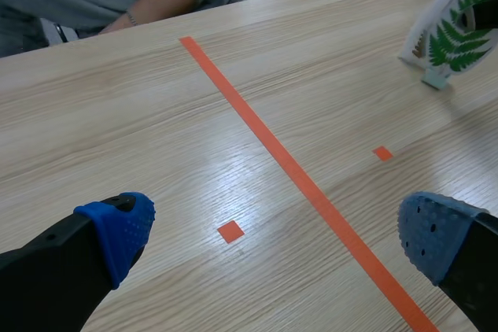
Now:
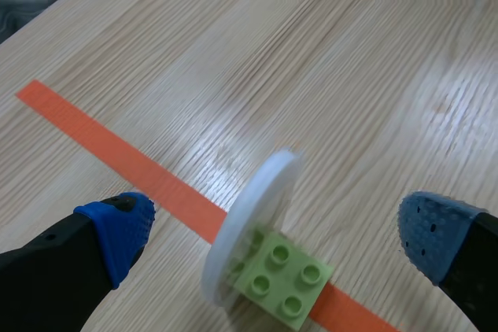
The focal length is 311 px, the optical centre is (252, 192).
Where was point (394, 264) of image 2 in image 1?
[308, 140]
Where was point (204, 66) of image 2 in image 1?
[265, 50]
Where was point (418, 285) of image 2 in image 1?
[313, 148]
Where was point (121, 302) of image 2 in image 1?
[195, 113]
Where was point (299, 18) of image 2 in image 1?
[316, 49]
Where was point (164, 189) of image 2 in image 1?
[228, 85]
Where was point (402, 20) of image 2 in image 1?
[360, 67]
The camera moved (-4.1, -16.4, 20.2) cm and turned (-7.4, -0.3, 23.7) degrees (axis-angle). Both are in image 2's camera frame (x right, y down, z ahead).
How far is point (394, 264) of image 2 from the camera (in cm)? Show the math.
Match in image 1: (308, 140)
Lens distortion: small
With the camera's turn undone = (308, 140) rotated by (7.4, 0.3, -23.7) degrees = (277, 79)
Disparity in y = 79 - 264 = -185 px
Pixels from centre = 79 - 192 = -113 px
Depth = (focal length * move down - pixels from centre * move ahead) / disparity = (311 * (-16.4) - (-113) * 20.2) / (-185) = (-5100.4 - (-2282.6)) / (-185) = -2817.8 / (-185) = 15.2 cm
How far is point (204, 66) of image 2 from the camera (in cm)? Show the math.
Match in image 1: (265, 50)
Lens distortion: small
With the camera's turn undone = (265, 50) rotated by (7.4, 0.3, -23.7) degrees = (197, 6)
Disparity in y = 6 - 66 = -60 px
Pixels from centre = 6 - 192 = -186 px
Depth = (focal length * move down - pixels from centre * move ahead) / disparity = (311 * (-16.4) - (-186) * 20.2) / (-60) = (-5100.4 - (-3757.2)) / (-60) = -1343.2 / (-60) = 22.4 cm
